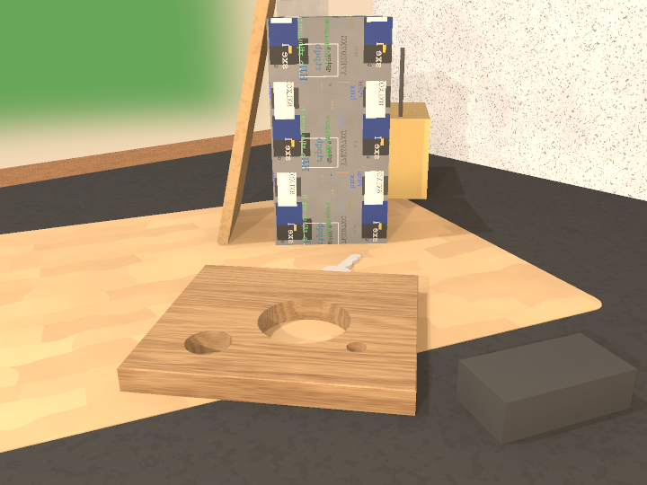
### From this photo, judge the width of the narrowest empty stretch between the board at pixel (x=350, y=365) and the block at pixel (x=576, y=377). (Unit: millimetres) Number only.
19

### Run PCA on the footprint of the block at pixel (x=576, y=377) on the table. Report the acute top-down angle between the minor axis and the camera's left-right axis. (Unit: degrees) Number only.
70

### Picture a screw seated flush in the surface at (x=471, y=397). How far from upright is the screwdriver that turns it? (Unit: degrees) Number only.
90

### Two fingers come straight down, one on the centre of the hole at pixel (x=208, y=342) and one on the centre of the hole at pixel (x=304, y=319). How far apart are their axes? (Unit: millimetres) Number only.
55

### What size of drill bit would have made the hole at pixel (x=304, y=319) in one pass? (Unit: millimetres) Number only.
53

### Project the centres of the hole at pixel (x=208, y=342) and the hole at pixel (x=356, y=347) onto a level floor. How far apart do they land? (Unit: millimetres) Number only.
78

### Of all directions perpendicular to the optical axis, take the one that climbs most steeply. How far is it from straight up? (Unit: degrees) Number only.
21

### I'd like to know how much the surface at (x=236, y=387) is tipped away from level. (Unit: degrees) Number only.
90

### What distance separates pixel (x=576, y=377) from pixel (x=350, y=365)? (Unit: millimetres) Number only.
104

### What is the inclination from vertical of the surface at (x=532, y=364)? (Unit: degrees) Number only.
90

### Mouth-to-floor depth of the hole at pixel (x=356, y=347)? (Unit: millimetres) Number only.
5

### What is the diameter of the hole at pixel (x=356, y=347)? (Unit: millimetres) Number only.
11

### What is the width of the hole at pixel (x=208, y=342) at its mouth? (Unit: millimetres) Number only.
25

